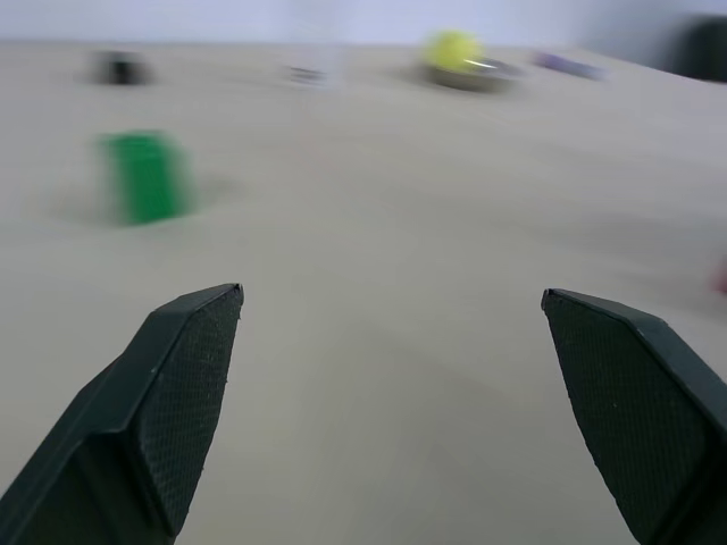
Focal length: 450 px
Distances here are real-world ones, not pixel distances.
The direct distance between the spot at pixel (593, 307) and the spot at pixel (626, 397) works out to 1.9 cm.
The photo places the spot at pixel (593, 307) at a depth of 8.5 cm.
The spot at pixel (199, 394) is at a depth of 7.6 cm.
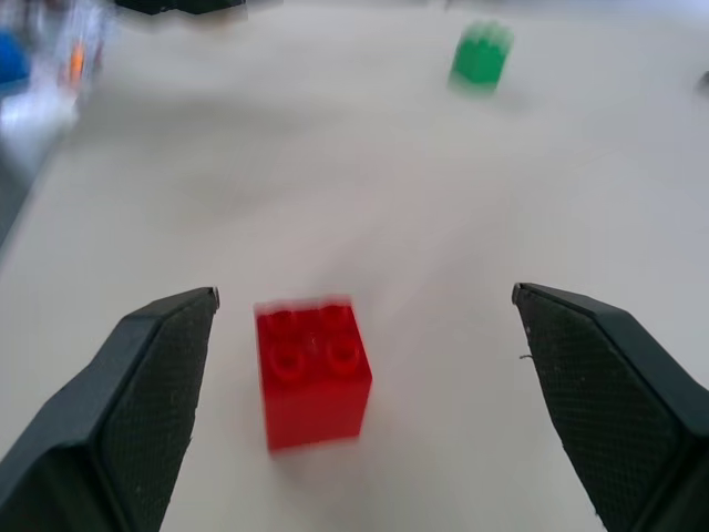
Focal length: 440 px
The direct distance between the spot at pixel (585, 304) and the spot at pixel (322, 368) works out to 7.4 cm.
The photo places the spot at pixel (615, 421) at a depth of 6.7 cm.
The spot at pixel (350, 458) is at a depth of 14.7 cm.
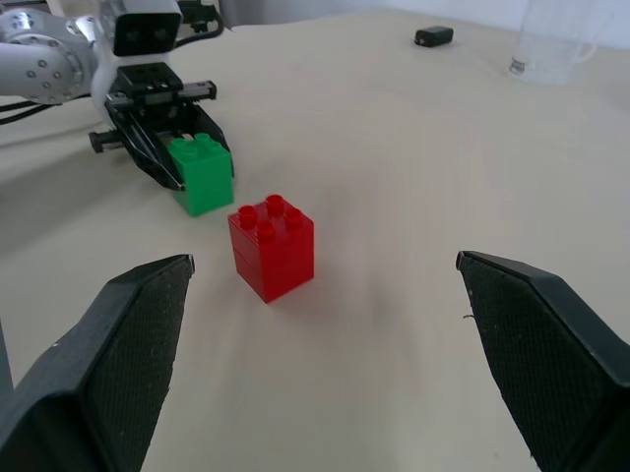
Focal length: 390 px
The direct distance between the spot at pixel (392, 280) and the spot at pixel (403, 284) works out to 0.6 cm.
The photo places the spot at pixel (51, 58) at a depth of 28.8 cm.
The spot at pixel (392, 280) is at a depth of 21.2 cm.
